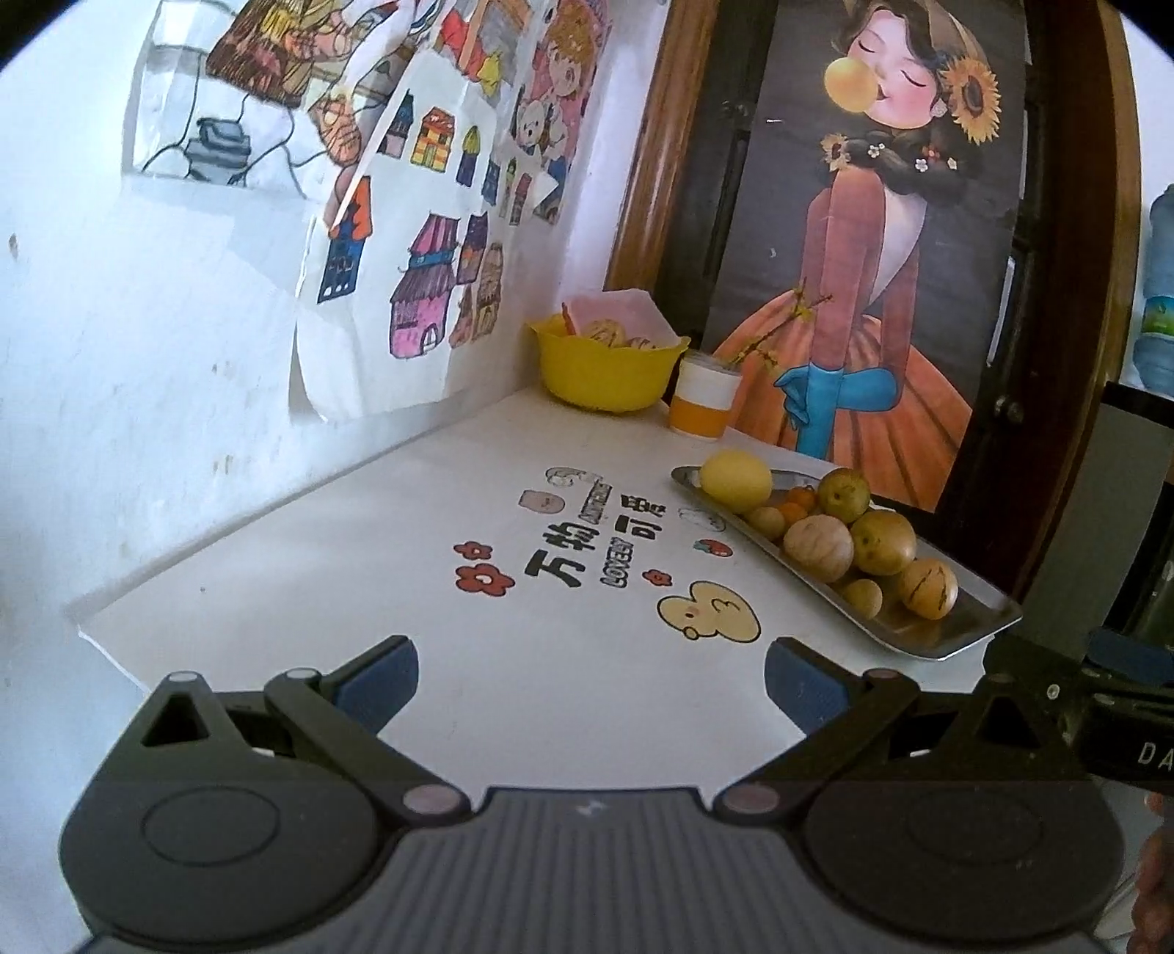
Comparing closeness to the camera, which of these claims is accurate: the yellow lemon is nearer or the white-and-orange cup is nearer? the yellow lemon is nearer
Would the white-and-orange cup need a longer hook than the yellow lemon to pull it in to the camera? yes
